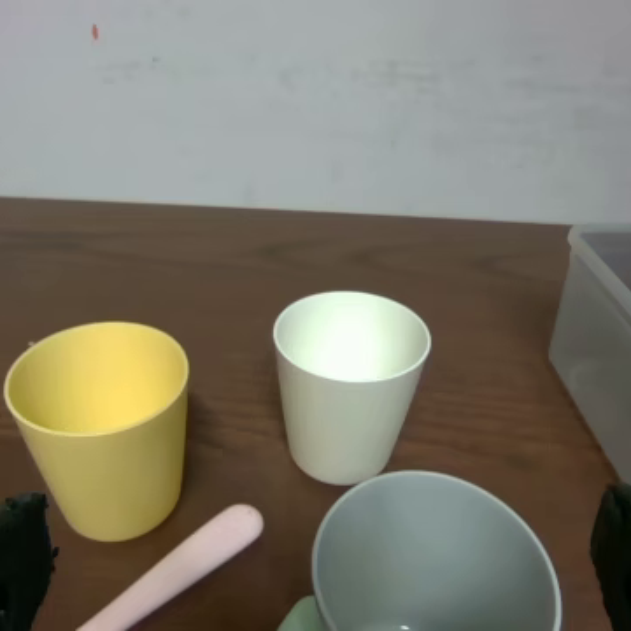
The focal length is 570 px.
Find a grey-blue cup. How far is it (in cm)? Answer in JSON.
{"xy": [430, 560], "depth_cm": 21.9}
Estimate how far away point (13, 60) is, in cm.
52.0
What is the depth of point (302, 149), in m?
0.563
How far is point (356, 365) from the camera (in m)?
0.322
